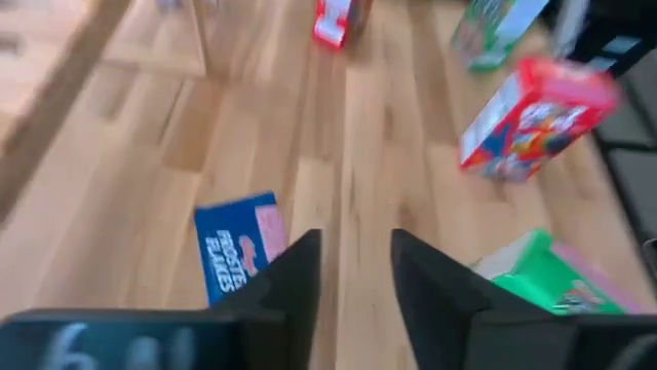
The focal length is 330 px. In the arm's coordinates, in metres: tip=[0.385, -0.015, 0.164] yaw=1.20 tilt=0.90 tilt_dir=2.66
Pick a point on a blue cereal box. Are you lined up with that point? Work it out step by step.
Blue cereal box: pixel (240, 230)
Going straight down, the gripper lands at: (313, 329)
Gap right in the image ≈ -0.047 m
Gap up in the image ≈ 0.025 m
Image right, in the arm's axes = (cos(yaw), sin(yaw)) = (cos(1.20), sin(1.20)) = (0.362, 0.932)
Image up, in the arm's axes = (-sin(yaw), cos(yaw)) = (-0.932, 0.362)
Move = gap right × image right + gap up × image up = -0.047 × (0.362, 0.932) + 0.025 × (-0.932, 0.362) = (-0.040, -0.035) m
Target = tip + move = (0.385, -0.015) + (-0.040, -0.035) = (0.345, -0.050) m
Distance to move = √((-0.040)² + (-0.035)²) = 0.053 m
Lined up (within 0.02 m)? 0.053 ≥ 0.02, so no
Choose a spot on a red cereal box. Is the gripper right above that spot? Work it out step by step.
Red cereal box: pixel (555, 98)
Going straight down, the gripper lands at: (313, 329)
Gap right in the image ≈ 0.179 m
Gap up in the image ≈ 0.157 m
Image right, in the arm's axes = (cos(yaw), sin(yaw)) = (cos(1.20), sin(1.20)) = (0.362, 0.932)
Image up, in the arm's axes = (-sin(yaw), cos(yaw)) = (-0.932, 0.362)
Move = gap right × image right + gap up × image up = 0.179 × (0.362, 0.932) + 0.157 × (-0.932, 0.362) = (-0.082, 0.224) m
Target = tip + move = (0.385, -0.015) + (-0.082, 0.224) = (0.303, 0.209) m
Distance to move = √((-0.082)² + 0.224²) = 0.239 m
Lined up (within 0.02 m)? 0.239 ≥ 0.02, so no
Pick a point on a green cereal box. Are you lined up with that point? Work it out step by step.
Green cereal box: pixel (496, 21)
Going straight down, the gripper lands at: (313, 329)
Gap right in the image ≈ 0.200 m
Gap up in the image ≈ 0.327 m
Image right, in the arm's axes = (cos(yaw), sin(yaw)) = (cos(1.20), sin(1.20)) = (0.362, 0.932)
Image up, in the arm's axes = (-sin(yaw), cos(yaw)) = (-0.932, 0.362)
Move = gap right × image right + gap up × image up = 0.200 × (0.362, 0.932) + 0.327 × (-0.932, 0.362) = (-0.232, 0.305) m
Target = tip + move = (0.385, -0.015) + (-0.232, 0.305) = (0.153, 0.290) m
Distance to move = √((-0.232)² + 0.305²) = 0.383 m
Lined up (within 0.02 m)? 0.383 ≥ 0.02, so no
